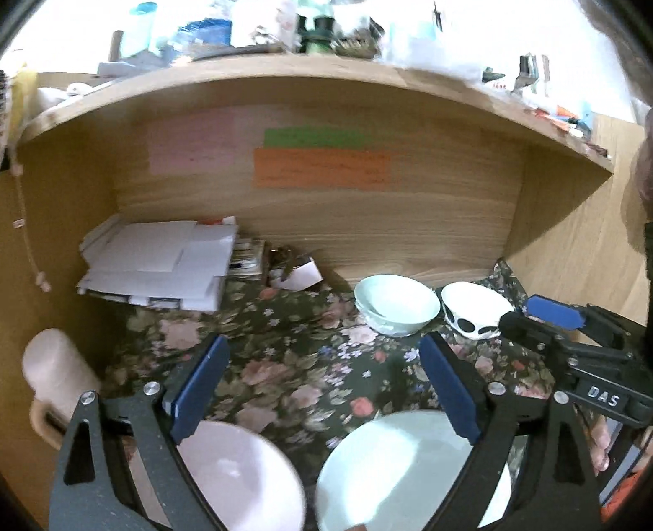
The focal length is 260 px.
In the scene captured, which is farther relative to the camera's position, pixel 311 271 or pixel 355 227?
pixel 355 227

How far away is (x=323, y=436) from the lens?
24.0cm

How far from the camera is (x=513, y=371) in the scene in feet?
0.998

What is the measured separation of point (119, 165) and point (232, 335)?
0.339 meters

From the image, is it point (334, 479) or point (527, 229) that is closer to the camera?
point (334, 479)

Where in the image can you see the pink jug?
(56,371)

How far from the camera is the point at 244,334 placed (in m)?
0.330

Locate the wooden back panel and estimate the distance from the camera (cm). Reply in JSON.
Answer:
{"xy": [366, 212], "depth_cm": 41.4}

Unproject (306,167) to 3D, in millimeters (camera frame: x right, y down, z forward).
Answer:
(-29, -147, 364)

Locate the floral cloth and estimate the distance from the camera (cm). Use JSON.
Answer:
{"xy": [282, 358], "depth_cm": 34.0}

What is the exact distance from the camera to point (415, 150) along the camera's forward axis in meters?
0.367

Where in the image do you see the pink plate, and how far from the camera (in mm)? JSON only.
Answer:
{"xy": [241, 476], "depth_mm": 180}

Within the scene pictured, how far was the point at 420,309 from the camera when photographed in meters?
0.428

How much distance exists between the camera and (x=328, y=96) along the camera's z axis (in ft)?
0.784

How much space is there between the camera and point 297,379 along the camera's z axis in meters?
0.311

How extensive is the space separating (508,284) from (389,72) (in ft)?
1.692

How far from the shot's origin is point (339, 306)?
40.5cm

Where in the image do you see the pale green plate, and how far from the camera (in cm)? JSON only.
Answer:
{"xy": [391, 467], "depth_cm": 19.7}

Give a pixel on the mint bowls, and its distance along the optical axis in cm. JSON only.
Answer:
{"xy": [393, 306], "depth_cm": 45.6}

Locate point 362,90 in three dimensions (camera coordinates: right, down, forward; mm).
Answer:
(30, -144, 175)

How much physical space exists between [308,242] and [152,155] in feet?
0.985

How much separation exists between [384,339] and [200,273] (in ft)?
0.919

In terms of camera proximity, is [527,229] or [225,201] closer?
[225,201]
